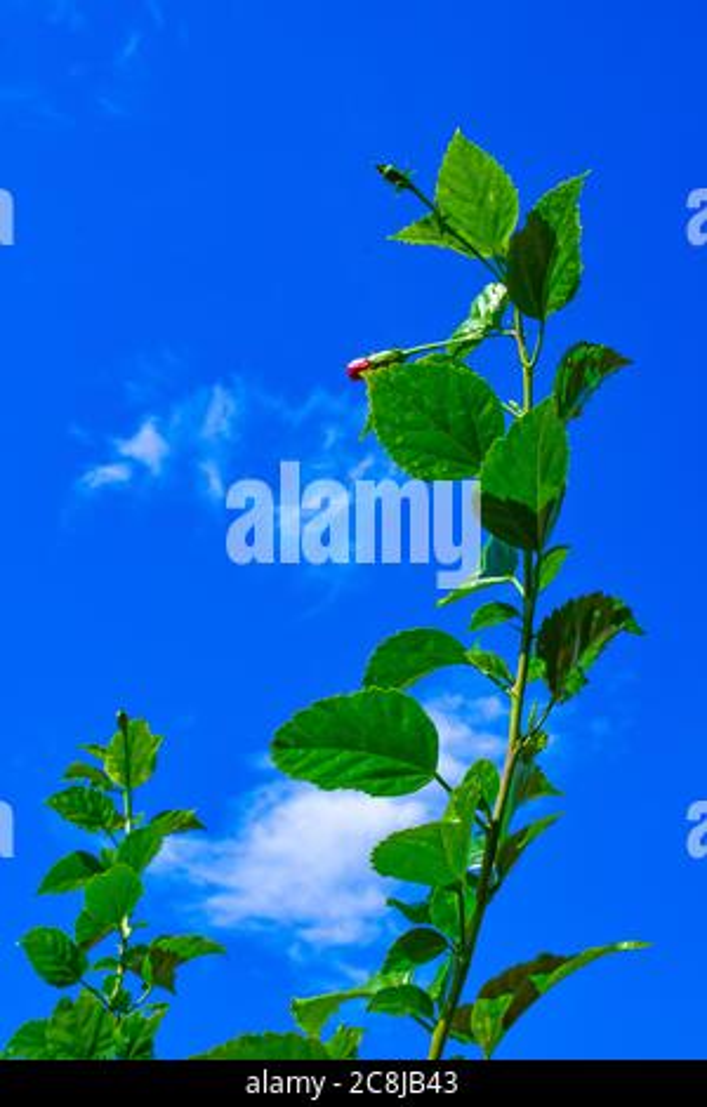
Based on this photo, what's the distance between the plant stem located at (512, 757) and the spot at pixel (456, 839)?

0.07 m

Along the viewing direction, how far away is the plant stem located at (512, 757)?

1.27 m

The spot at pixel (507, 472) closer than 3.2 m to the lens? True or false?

true

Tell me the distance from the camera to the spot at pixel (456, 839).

1.23 m

